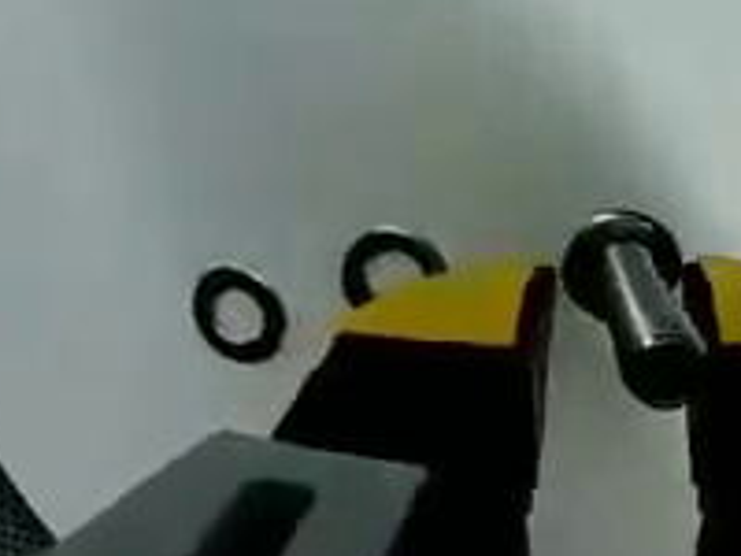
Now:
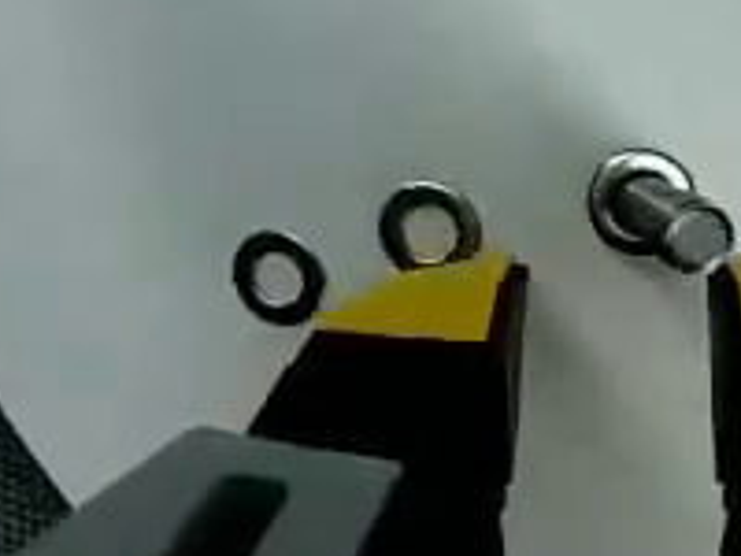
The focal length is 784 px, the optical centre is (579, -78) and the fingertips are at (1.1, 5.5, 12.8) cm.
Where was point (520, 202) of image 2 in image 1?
[496, 246]
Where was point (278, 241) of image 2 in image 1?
[237, 278]
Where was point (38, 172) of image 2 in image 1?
[7, 193]
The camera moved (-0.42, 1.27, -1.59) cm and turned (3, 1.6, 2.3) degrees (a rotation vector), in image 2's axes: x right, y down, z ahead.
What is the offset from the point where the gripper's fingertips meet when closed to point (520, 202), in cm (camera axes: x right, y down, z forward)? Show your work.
Same point in image 1: (496, 246)
Lens distortion: too large to triangulate
Depth: about 14.3 cm
Right of the camera: about -1.1 cm
Down from the camera: about 5.3 cm
From the fingertips = (right, down, depth) - fingertips = (-1.1, 5.3, 14.3) - (1.1, 5.5, 12.8) = (-2.2, -0.2, 1.5) cm
Between the fingers? no
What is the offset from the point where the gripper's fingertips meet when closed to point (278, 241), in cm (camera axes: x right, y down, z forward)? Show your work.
Same point in image 1: (237, 278)
Lens distortion: too large to triangulate
Depth: about 13.8 cm
Right of the camera: about -6.0 cm
Down from the camera: about 6.3 cm
From the fingertips = (right, down, depth) - fingertips = (-6.0, 6.3, 13.8) - (1.1, 5.5, 12.8) = (-7.1, 0.8, 1.0) cm
Between the fingers? no
